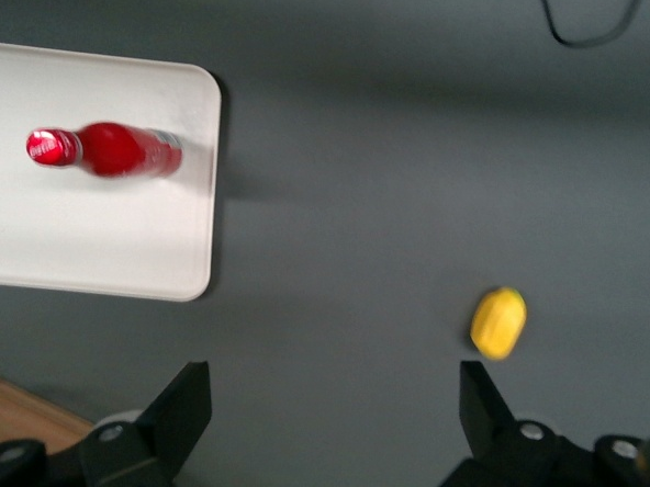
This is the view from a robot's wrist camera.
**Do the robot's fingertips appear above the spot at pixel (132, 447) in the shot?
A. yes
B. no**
A. yes

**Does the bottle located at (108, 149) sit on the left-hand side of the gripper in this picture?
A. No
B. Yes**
B. Yes

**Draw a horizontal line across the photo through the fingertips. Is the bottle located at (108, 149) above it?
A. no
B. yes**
B. yes

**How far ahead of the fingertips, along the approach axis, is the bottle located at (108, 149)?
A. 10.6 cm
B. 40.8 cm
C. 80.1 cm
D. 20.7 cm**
D. 20.7 cm

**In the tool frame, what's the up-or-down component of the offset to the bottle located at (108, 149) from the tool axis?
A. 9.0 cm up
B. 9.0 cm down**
A. 9.0 cm up

